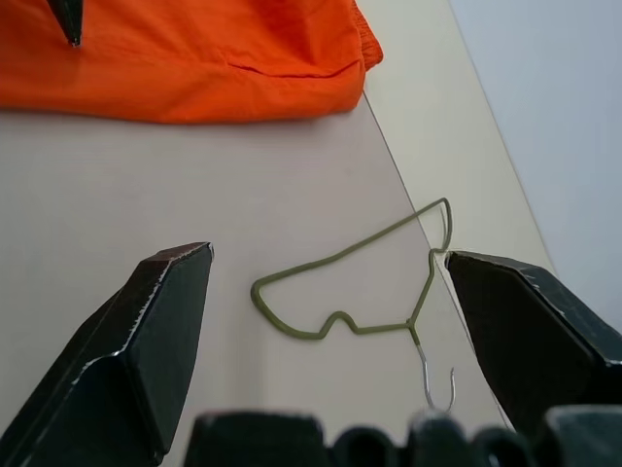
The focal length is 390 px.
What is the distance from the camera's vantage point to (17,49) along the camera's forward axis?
15.6 centimetres

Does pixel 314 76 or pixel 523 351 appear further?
pixel 314 76

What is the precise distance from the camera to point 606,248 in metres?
0.591

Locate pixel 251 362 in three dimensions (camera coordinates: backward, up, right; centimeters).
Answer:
(-20.0, -6.8, -2.9)

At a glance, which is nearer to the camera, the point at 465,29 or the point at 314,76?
the point at 314,76

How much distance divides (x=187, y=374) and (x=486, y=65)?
0.673 m

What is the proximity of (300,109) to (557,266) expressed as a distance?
1.908 feet

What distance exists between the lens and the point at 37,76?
15.9cm

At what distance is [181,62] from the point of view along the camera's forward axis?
0.678 feet

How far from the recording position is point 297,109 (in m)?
0.261

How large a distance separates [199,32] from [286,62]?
66 mm

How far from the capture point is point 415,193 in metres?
0.387

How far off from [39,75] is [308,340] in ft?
0.613

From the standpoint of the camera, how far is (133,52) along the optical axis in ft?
0.628

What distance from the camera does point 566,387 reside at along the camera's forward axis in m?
0.062

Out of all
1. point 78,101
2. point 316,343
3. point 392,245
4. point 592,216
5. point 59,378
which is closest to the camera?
point 59,378

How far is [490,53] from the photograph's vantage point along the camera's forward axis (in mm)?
592

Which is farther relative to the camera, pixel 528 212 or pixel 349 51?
pixel 528 212

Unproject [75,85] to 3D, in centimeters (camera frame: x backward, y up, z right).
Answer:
(-16.9, 6.6, -10.3)

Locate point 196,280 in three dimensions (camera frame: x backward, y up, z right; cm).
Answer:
(-8.8, -1.1, -2.5)

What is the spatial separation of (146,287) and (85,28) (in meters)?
0.170

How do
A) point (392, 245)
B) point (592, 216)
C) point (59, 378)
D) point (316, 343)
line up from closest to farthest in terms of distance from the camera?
point (59, 378) < point (316, 343) < point (392, 245) < point (592, 216)

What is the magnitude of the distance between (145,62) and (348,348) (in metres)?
0.203
